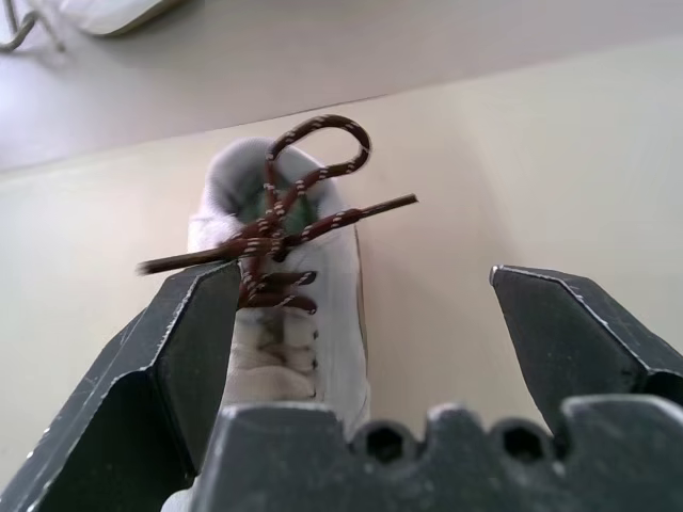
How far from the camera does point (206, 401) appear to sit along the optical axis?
0.074m

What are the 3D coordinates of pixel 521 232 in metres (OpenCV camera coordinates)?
(0.090, -0.011, 0.204)

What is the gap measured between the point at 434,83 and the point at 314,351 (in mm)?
176

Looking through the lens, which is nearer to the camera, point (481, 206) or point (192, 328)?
point (192, 328)

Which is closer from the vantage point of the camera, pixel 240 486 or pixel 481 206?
pixel 240 486

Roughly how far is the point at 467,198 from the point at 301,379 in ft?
0.418

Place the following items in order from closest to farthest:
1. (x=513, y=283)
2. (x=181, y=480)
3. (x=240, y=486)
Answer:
(x=240, y=486), (x=181, y=480), (x=513, y=283)

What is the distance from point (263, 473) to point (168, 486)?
2.6cm

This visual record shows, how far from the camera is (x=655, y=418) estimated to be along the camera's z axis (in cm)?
5.3

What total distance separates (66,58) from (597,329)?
0.334 metres

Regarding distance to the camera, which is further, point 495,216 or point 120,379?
point 495,216

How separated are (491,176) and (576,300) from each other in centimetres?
15.6

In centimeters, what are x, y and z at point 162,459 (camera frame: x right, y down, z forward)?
(-2.7, 3.1, 6.4)

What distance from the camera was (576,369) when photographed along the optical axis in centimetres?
7.3

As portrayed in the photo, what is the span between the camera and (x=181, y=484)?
0.068 meters

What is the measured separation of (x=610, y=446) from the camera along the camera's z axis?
0.050 meters

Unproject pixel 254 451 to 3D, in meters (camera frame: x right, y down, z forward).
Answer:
(-0.010, 0.024, 0.051)

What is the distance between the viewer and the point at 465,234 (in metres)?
0.206

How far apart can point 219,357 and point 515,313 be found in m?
0.065

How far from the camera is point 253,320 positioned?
0.135 metres

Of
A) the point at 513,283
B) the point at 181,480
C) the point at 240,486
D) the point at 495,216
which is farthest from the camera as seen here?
the point at 495,216

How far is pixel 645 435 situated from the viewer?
2.00 inches

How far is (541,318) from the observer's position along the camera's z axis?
83 mm
